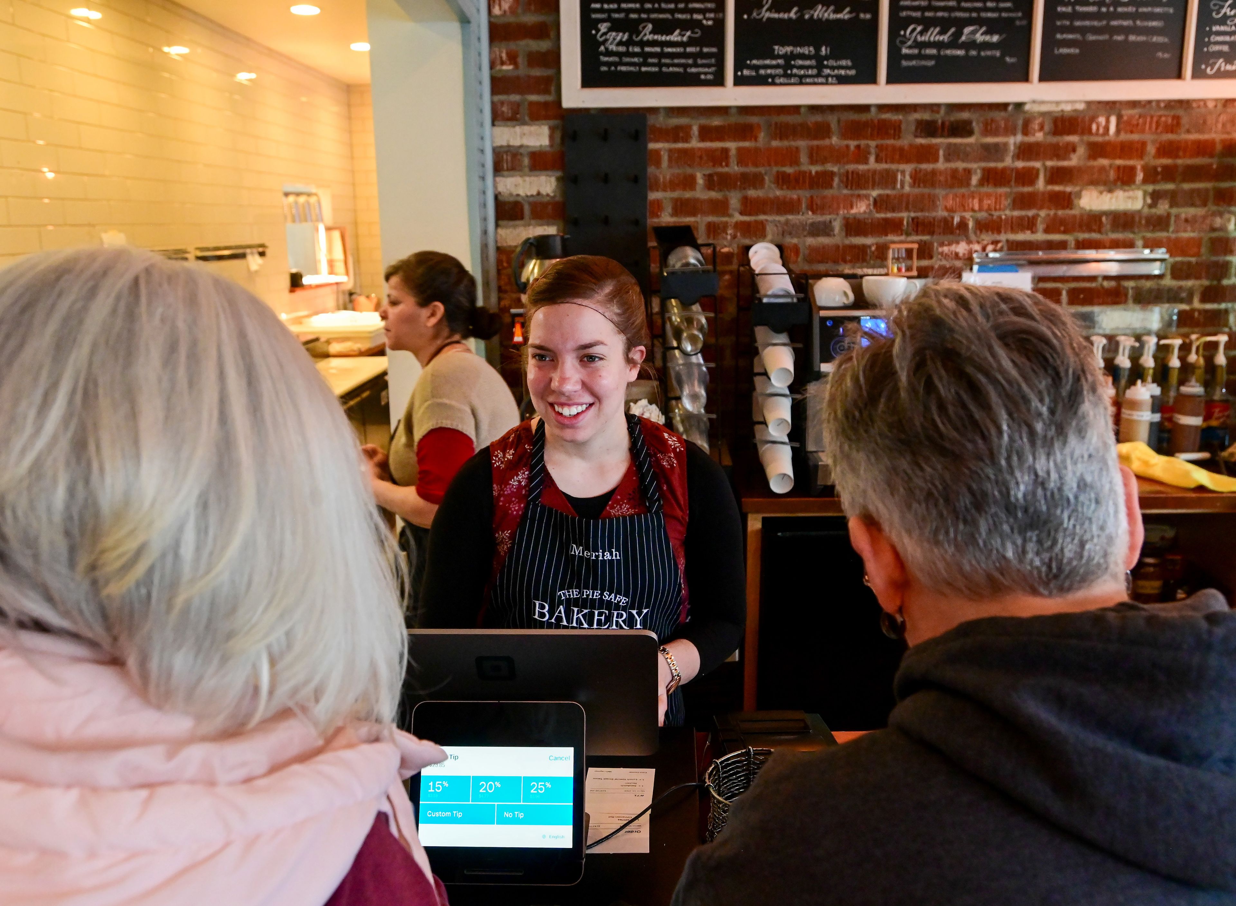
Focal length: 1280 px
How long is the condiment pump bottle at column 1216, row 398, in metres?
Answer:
About 0.30 m
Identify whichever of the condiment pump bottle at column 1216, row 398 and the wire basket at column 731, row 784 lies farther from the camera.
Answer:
The condiment pump bottle
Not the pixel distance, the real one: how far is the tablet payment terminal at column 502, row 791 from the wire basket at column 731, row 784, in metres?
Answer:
About 0.31 m
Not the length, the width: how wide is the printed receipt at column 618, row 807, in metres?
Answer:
About 0.09 m
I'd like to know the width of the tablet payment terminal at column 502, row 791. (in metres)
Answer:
About 0.21 m
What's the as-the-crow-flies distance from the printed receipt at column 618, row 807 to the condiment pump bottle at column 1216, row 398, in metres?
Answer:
About 2.51 m
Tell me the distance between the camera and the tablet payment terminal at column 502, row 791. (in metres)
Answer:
About 1.62 m
